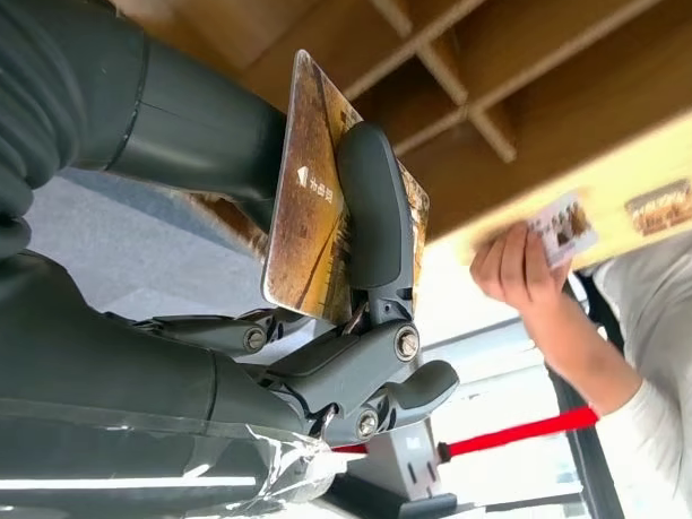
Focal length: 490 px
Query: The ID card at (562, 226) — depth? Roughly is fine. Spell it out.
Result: Eighteen inches.
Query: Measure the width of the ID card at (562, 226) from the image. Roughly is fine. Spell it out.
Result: Two inches.
